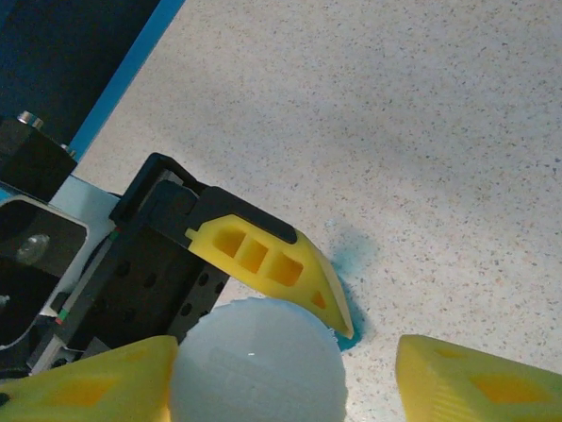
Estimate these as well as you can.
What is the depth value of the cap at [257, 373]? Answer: Looks like 0.08 metres.
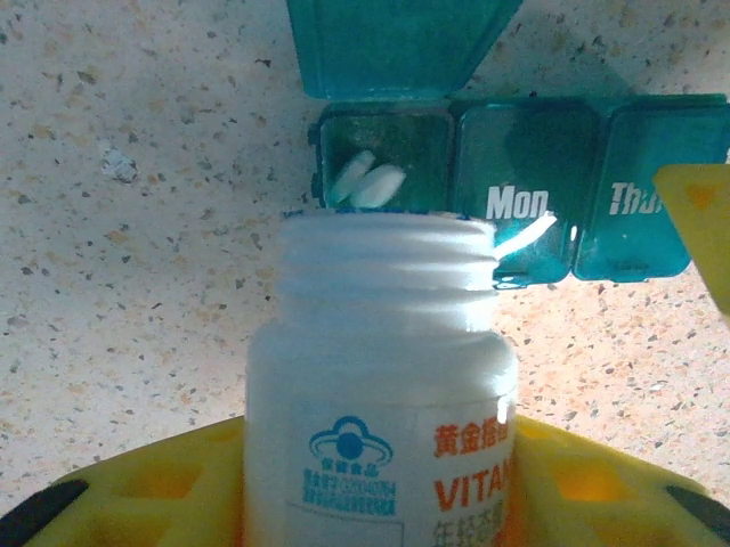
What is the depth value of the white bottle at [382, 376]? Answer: Looks like 0.05 metres.
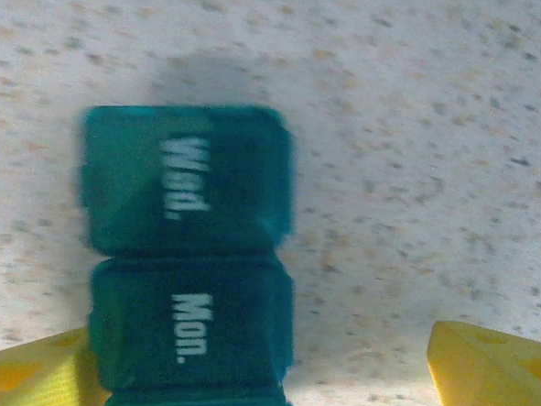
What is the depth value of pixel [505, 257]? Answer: Looks like 0.10 metres.
